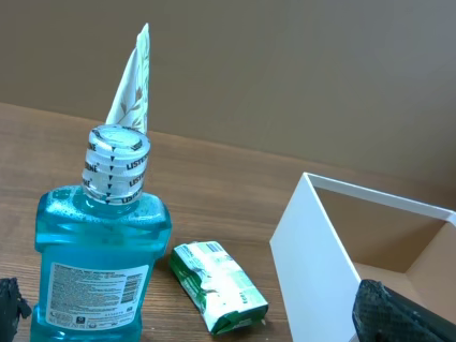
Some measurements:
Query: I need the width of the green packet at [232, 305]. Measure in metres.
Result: 0.054 metres
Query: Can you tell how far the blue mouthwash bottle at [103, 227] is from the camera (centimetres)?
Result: 18.4 centimetres
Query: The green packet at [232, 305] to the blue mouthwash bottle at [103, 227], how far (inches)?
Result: 6.0 inches
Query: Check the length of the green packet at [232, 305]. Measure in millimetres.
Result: 87 millimetres
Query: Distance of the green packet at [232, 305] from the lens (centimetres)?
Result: 28.5 centimetres
